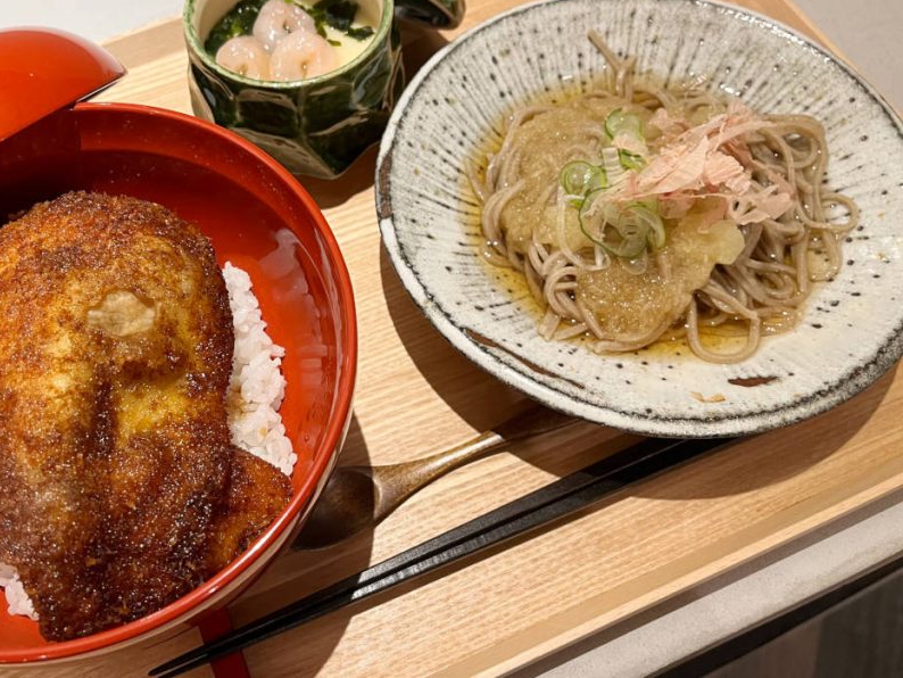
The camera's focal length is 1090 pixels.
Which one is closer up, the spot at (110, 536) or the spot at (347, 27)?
the spot at (110, 536)

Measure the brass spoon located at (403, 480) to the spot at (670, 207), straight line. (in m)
about 0.151 m

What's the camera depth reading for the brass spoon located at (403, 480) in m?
about 0.393 m

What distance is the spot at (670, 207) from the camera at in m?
about 0.428 m

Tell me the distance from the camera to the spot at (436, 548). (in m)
about 0.379 m

